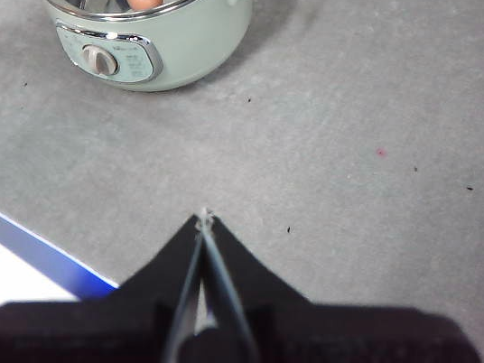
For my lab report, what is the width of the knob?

Width-wise, the knob comes in at 4.1 cm.

